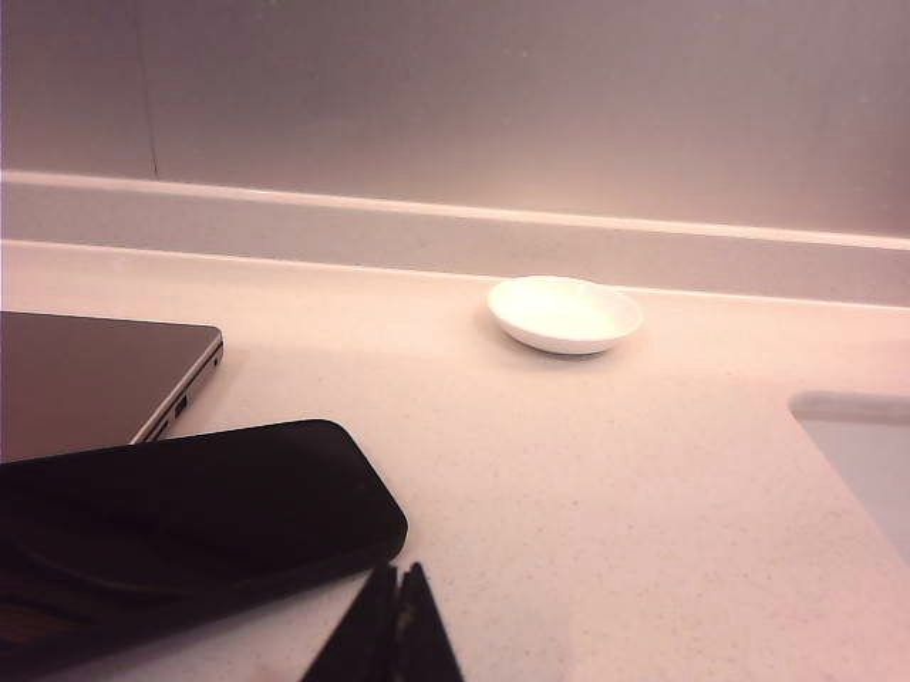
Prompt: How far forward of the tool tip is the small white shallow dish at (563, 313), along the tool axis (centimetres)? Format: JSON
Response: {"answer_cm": 33}

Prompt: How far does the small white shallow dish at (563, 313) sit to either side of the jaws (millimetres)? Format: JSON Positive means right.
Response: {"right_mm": 72}

